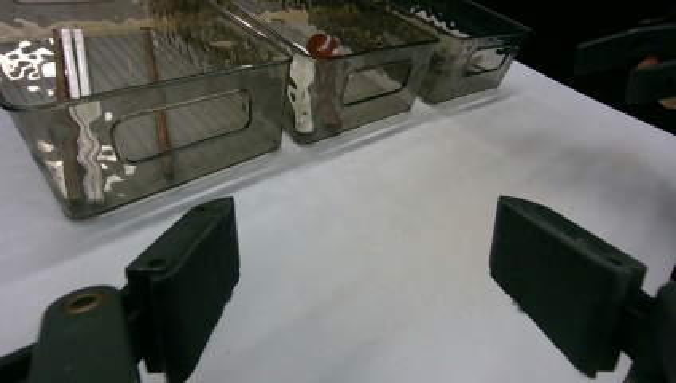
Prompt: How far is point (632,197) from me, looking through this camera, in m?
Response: I'd estimate 0.337 meters.

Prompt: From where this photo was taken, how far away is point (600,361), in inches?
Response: Somewhere near 2.7 inches.

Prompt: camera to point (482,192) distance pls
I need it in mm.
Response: It's about 296 millimeters away.

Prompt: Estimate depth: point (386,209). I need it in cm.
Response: Point (386,209) sits about 25.9 centimeters away.

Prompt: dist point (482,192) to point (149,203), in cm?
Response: roughly 25.6 centimeters

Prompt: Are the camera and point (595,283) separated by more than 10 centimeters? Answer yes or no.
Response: No

